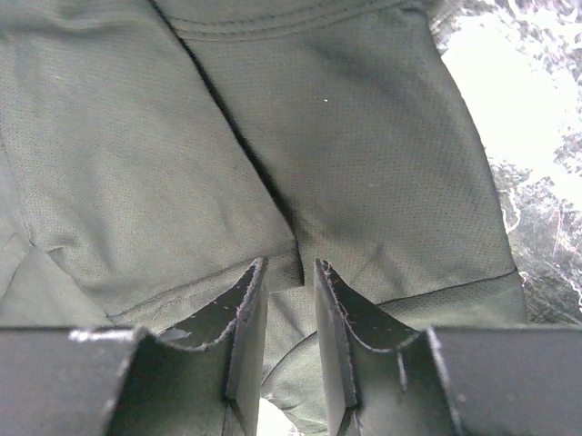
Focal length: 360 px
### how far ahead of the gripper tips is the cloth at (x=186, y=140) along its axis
around 4.2 centimetres

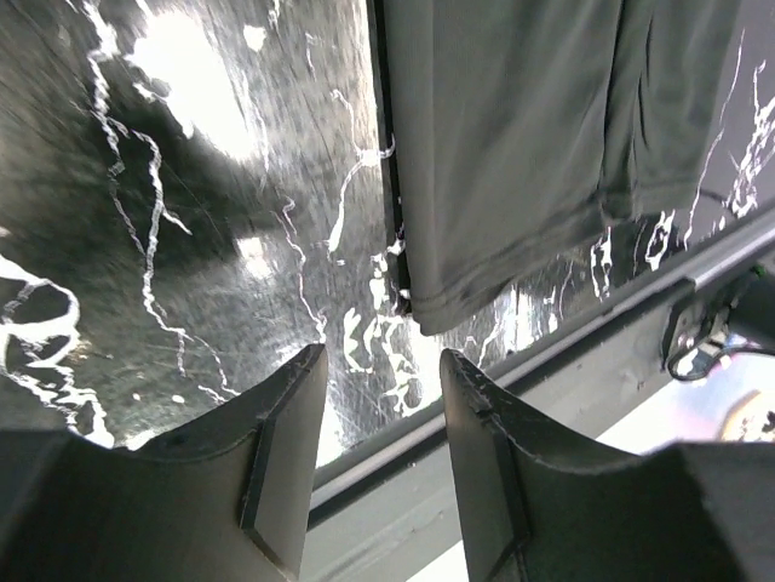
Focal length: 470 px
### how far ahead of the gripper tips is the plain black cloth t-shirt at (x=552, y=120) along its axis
around 12.8 centimetres

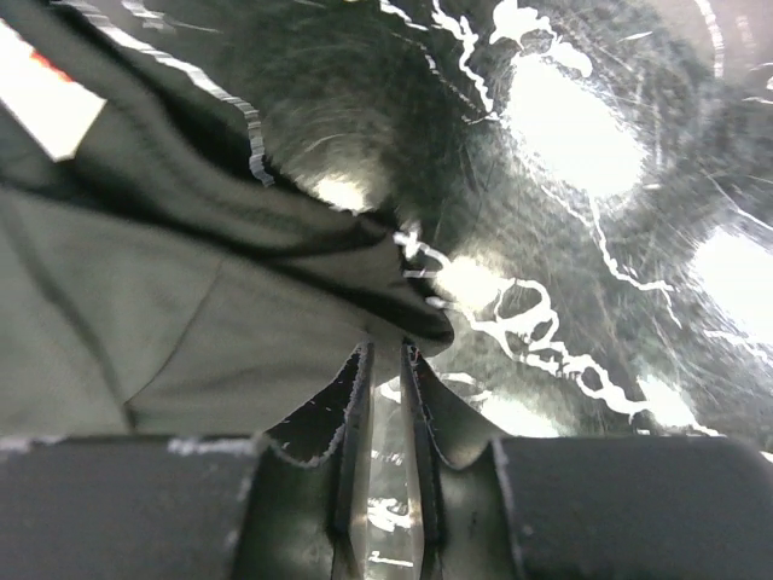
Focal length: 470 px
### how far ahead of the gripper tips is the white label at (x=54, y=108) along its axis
around 3.9 centimetres

